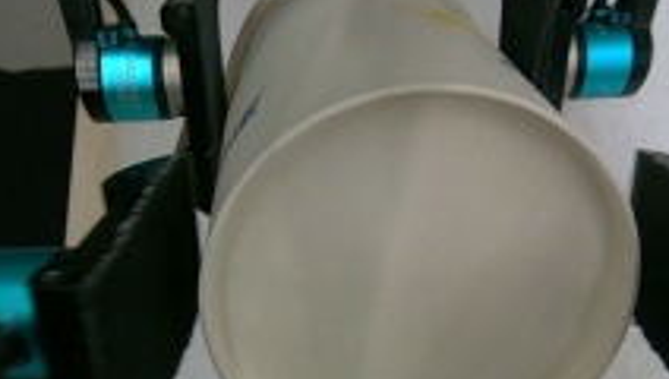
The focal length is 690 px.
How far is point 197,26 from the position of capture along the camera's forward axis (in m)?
0.11

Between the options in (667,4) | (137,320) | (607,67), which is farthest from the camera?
(667,4)

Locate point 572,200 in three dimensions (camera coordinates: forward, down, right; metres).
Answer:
(0.076, 0.001, 0.027)

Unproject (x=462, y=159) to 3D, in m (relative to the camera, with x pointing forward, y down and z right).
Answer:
(0.075, -0.003, 0.014)

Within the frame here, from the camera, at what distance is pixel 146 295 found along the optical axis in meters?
0.08

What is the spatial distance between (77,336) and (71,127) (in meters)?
0.28

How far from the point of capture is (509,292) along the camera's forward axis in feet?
0.26

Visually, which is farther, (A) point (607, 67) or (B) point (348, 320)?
(A) point (607, 67)

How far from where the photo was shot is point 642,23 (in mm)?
125

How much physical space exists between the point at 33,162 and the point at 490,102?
0.951 ft

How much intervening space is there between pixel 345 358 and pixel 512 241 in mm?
24

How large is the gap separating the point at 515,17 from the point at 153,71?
69 millimetres

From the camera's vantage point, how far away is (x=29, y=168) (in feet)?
1.04

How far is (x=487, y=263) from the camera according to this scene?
7.9 cm

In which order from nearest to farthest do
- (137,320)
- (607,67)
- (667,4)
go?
1. (137,320)
2. (607,67)
3. (667,4)

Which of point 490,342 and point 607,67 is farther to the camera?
point 607,67

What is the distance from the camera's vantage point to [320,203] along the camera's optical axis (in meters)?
0.08

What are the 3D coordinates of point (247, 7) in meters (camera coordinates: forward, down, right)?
(0.238, -0.061, -0.029)

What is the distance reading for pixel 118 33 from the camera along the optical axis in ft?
0.38

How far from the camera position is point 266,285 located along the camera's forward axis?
7.9cm

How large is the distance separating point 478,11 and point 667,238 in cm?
17.0
